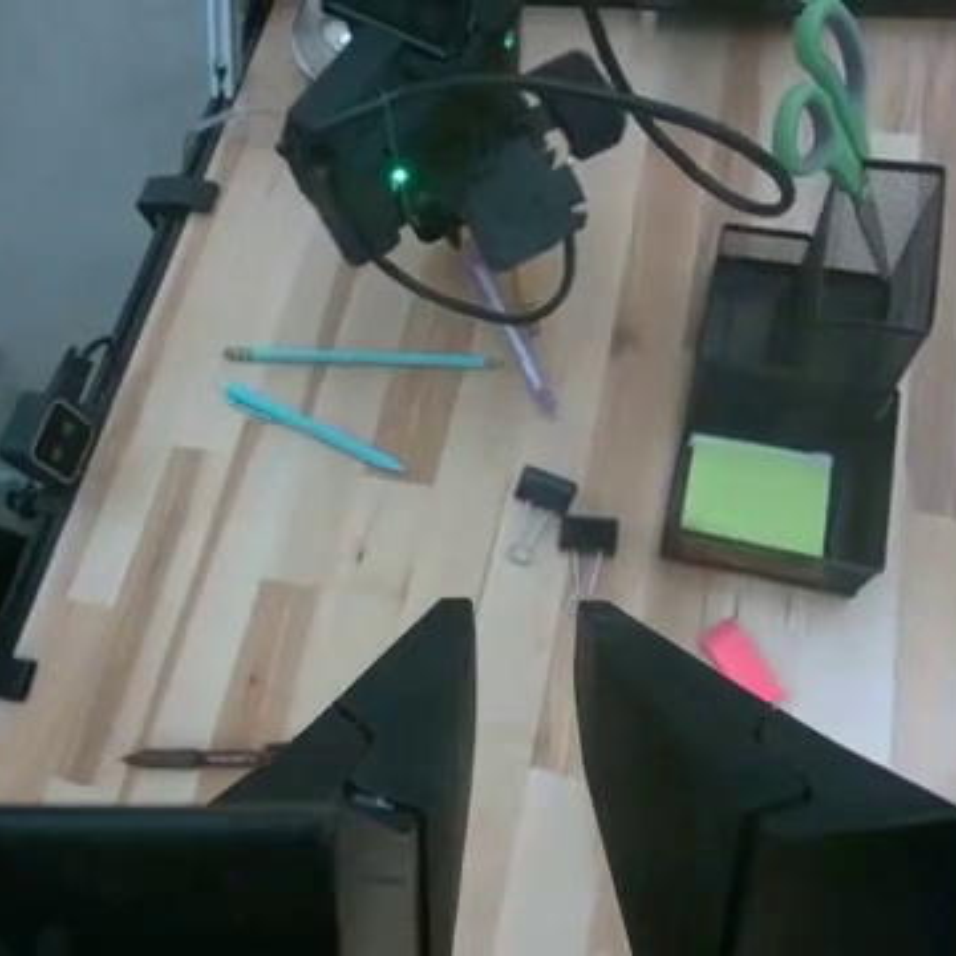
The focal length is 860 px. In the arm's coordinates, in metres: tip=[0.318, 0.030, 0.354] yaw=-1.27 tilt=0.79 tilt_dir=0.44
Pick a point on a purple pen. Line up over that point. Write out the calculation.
Purple pen: at (537, 389)
Going straight down, the gripper lands at: (555, 807)
Gap right in the image ≈ 0.001 m
Gap up in the image ≈ 0.244 m
Image right, in the arm's axes = (cos(yaw), sin(yaw)) = (cos(-1.27), sin(-1.27)) = (0.296, -0.955)
Image up, in the arm's axes = (-sin(yaw), cos(yaw)) = (0.955, 0.296)
Move = gap right × image right + gap up × image up = 0.001 × (0.296, -0.955) + 0.244 × (0.955, 0.296) = (0.233, 0.071) m
Goal = tip + move = (0.318, 0.030) + (0.233, 0.071) = (0.551, 0.101) m
Length of the move = √(0.233² + 0.071²) = 0.244 m
Lined up before the move (within 0.02 m)? 0.244 ≥ 0.02, so no
